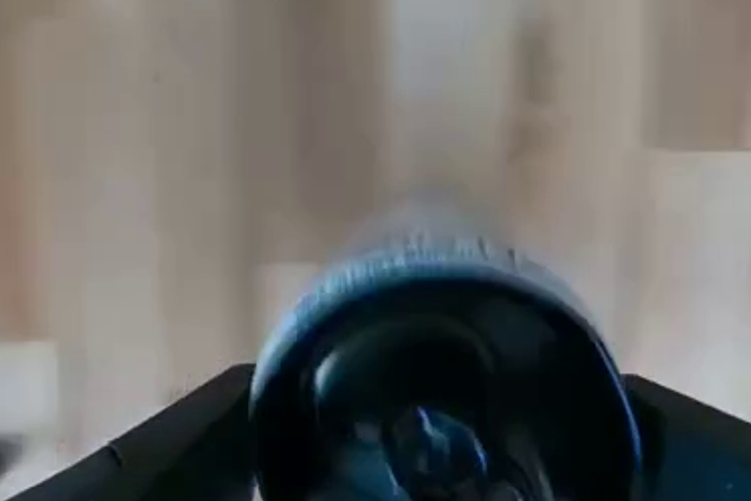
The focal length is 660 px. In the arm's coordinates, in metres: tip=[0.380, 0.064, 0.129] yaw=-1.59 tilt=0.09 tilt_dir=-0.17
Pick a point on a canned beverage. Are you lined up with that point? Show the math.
Canned beverage: at (447, 433)
Going straight down, the gripper lands at: (453, 394)
Gap right in the picture ≈ -0.003 m
Gap up in the picture ≈ 0.004 m
Picture right, in the arm's axes = (cos(yaw), sin(yaw)) = (cos(-1.59), sin(-1.59)) = (-0.019, -1.000)
Picture up, in the arm's axes = (-sin(yaw), cos(yaw)) = (1.000, -0.019)
Move = gap right × picture right + gap up × picture up = -0.003 × (-0.019, -1.000) + 0.004 × (1.000, -0.019) = (0.004, 0.003) m
New position = tip + move = (0.380, 0.064) + (0.004, 0.003) = (0.384, 0.067) m
Length of the move = √(0.004² + 0.003²) = 0.005 m
Lined up (within 0.02 m)? 0.005 < 0.02, so yes
